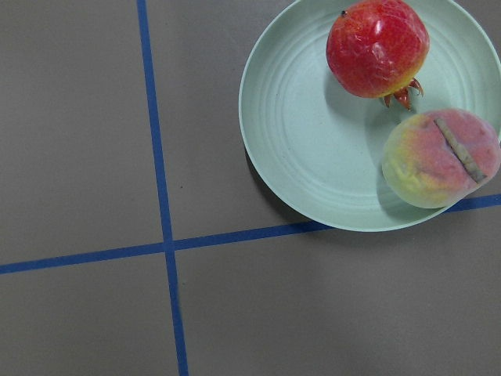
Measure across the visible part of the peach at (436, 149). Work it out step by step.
Physical size ~ 7.2 cm
Edge pixels: (415, 115), (465, 195)
Apparent size = sqrt((465 - 415)**2 + (195 - 115)**2) = 94 px
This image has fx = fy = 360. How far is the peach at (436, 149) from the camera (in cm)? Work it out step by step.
Distance = focal length * physical size / apparent size = 360 * 7.2 / 94 = 27.6 cm
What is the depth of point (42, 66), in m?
0.402
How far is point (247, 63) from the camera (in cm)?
33.5
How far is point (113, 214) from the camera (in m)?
0.381
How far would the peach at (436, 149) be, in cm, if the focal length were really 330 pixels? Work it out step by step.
Distance = focal length * physical size / apparent size = 330 * 7.2 / 94 = 25.3 cm
